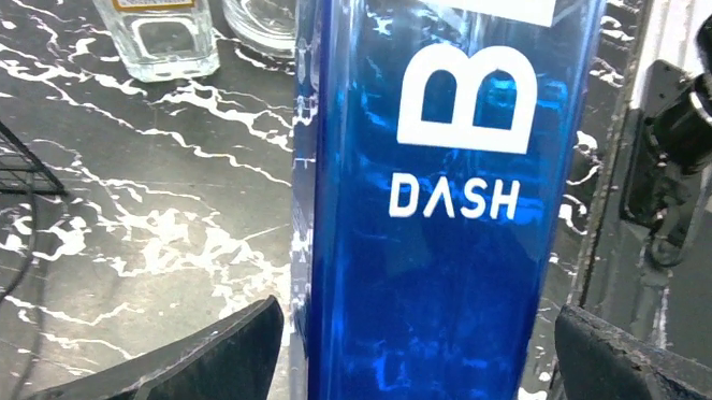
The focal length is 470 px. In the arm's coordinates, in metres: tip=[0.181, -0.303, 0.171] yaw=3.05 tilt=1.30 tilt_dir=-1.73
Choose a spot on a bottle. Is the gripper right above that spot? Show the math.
Bottle: pixel (160, 25)
Where the gripper would land: (414, 313)
Error right in the picture ~ -0.145 m
Error up in the picture ~ 0.207 m
Picture right, in the arm's axes = (cos(yaw), sin(yaw)) = (cos(3.05), sin(3.05)) = (-0.996, 0.091)
Picture up, in the arm's axes = (-sin(yaw), cos(yaw)) = (-0.091, -0.996)
Move = error right * picture right + error up * picture up = -0.145 * (-0.996, 0.091) + 0.207 * (-0.091, -0.996) = (0.126, -0.219) m
Target = tip + move = (0.181, -0.303) + (0.126, -0.219) = (0.307, -0.522) m
Length of the move = sqrt(0.126**2 + (-0.219)**2) = 0.253 m
Lined up (within 0.02 m)? 0.253 >= 0.02, so no
